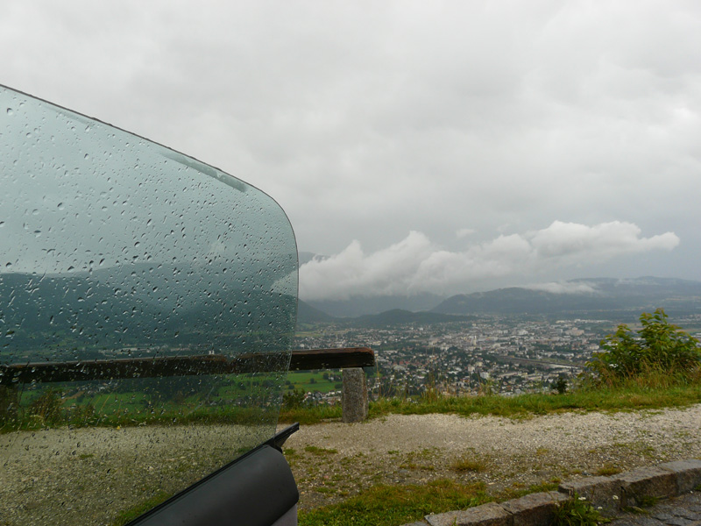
Is it the case that the stone block near (597, 493) lies farther from the camera than the spot at (30, 185)? Yes
How far are the stone block near (597, 493) and the spot at (30, 185) from each other? Answer in a sentence. The segment joining the stone block near (597, 493) and the spot at (30, 185) has a length of 3.60 meters.
what depth is the spot at (24, 361) at
Answer in a sentence. Seen from the camera, the spot at (24, 361) lies at a depth of 1.49 meters.
How far is the spot at (158, 416) from where the picture was taken? Answer in a sentence. Looking through the camera, the spot at (158, 416) is about 1.73 meters away.
the depth at the spot at (38, 271)? Answer in a sentence. From the look of it, the spot at (38, 271) is 1.51 meters from the camera.
distance from the spot at (158, 416) to the spot at (38, 271)? Reply in plain English. Straight-line distance, the spot at (158, 416) to the spot at (38, 271): 0.60 meters.
